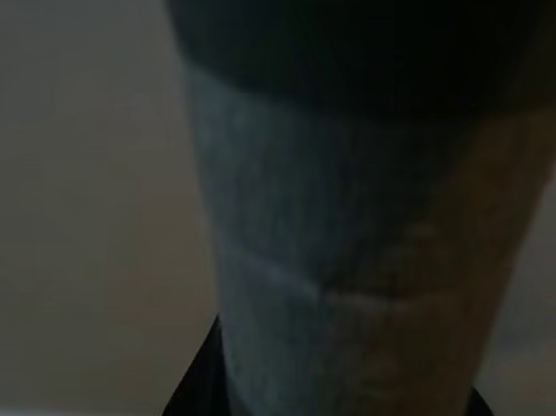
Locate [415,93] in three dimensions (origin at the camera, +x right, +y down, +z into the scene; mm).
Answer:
(9, -8, 37)

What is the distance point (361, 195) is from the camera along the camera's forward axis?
0.04 meters

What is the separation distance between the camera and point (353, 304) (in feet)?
0.15

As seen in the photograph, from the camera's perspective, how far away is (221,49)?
0.04 metres

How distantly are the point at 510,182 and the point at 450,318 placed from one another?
0.040 feet

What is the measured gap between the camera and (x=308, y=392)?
0.182 feet

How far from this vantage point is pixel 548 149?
0.133ft

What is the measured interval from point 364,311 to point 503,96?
21 millimetres

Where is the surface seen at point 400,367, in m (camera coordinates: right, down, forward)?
(0.011, 0.014, 0.048)

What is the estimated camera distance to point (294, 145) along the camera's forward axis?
4.2cm

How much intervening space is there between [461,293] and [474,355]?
0.01 m

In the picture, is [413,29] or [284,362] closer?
[413,29]

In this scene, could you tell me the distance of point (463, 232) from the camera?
0.04 m

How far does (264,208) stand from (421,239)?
0.045 ft

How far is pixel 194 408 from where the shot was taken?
6.7cm

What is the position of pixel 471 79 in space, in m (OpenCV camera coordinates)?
(0.013, -0.008, 0.036)

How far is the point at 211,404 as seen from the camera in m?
0.07
